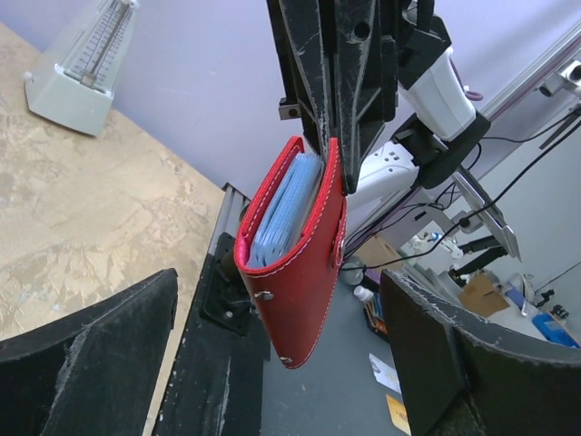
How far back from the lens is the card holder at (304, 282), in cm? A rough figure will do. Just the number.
14
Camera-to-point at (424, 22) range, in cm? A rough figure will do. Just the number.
29
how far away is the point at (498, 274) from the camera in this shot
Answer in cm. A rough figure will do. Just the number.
275
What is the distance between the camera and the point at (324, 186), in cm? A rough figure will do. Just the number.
14
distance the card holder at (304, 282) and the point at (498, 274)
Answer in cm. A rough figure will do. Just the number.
309
